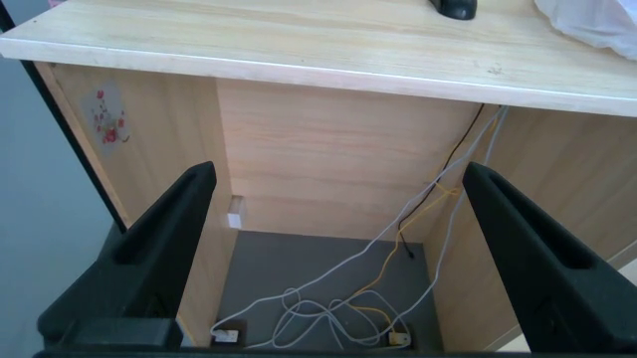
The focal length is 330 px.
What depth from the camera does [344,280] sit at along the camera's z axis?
1.19 meters

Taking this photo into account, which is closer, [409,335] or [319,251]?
[409,335]

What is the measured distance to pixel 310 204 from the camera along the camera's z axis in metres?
1.18

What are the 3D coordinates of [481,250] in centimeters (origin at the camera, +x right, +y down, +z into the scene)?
(45.0, 17.8, 91.2)

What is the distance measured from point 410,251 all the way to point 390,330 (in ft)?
1.03

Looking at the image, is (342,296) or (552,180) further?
(342,296)

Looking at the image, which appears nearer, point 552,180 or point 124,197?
point 124,197

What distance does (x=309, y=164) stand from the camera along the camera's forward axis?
3.407 ft

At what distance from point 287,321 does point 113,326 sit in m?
1.11

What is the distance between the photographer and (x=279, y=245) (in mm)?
1269

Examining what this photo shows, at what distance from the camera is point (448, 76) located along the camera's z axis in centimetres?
28.2

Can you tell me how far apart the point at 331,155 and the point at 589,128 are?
60.7cm

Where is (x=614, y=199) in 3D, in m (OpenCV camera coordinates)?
(0.486, 0.023, 0.544)

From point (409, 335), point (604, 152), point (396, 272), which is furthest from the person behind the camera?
point (396, 272)

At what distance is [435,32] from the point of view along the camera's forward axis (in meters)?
0.37

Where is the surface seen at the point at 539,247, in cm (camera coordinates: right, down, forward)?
(6.1, 1.7, 9.1)

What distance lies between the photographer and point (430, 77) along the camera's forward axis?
277mm

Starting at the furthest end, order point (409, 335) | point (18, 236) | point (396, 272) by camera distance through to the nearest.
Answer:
1. point (396, 272)
2. point (409, 335)
3. point (18, 236)

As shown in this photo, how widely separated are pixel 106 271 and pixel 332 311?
1.12 meters

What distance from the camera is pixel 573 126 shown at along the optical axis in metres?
0.64

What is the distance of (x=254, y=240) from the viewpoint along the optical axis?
1274 mm

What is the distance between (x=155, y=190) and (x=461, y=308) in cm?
89.9

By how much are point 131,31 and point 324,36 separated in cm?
17.3
